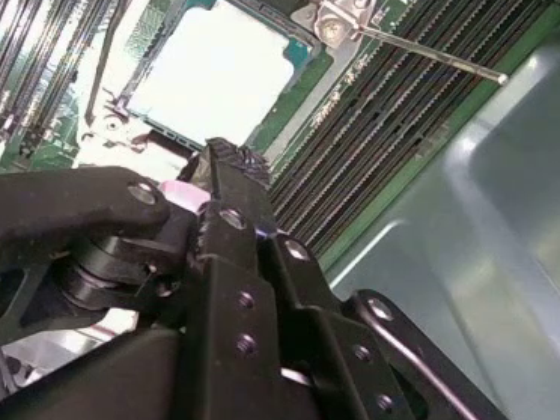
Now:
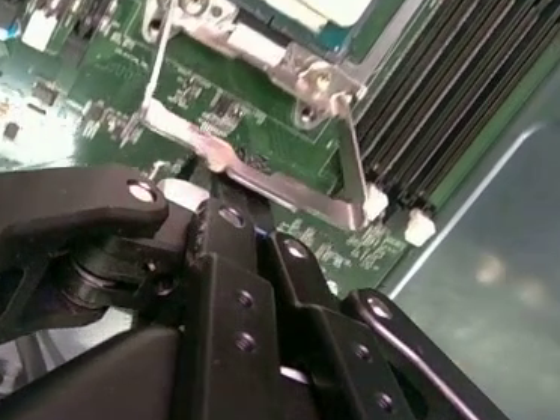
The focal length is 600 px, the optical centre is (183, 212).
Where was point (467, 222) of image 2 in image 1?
[342, 286]
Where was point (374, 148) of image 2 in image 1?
hidden
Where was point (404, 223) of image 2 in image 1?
hidden
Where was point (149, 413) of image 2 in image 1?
on the gripper
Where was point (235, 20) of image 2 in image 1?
[147, 138]
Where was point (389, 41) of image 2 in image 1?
[275, 152]
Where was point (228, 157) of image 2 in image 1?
hidden
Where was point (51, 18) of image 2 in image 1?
[1, 144]
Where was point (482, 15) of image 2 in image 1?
[353, 135]
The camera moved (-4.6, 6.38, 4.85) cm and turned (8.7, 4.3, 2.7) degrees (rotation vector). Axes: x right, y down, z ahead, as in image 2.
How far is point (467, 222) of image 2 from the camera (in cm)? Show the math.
In image 1: (342, 286)
Lens distortion: small
Without the rotation = (342, 286) rotated by (-8.7, -4.3, -2.7) degrees = (304, 372)
Shift in x = 304 - 467 = -163 px
Pixels from centre = 304 - 183 = 121 px
Depth = (focal length * move right - pixels from centre * move ahead) / shift = (600 * (-4.6) - 121 * 4.85) / (-163) = (-2760 - 586.85) / (-163) = -3346.85 / (-163) = 20.5 cm
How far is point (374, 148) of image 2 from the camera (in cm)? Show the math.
In image 1: hidden, so can't triangulate
Estimated depth: about 19.9 cm
